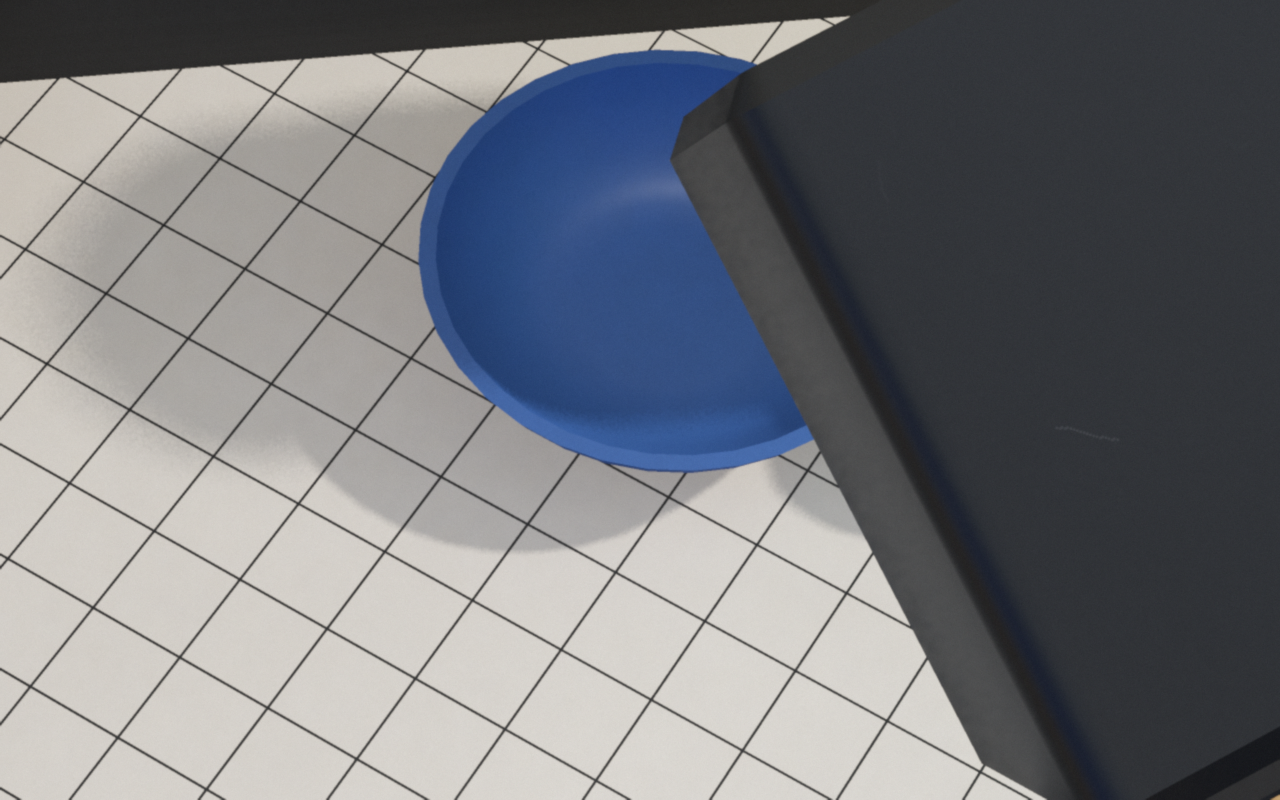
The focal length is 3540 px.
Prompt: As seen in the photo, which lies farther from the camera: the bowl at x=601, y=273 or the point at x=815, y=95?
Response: The bowl at x=601, y=273

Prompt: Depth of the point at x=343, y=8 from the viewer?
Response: Roughly 645 millimetres

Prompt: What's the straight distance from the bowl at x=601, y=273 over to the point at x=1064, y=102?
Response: Roughly 387 millimetres

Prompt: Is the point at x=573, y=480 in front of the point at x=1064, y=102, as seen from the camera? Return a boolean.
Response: False

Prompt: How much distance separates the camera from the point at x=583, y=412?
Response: Roughly 611 millimetres

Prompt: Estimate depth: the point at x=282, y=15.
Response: Roughly 644 millimetres

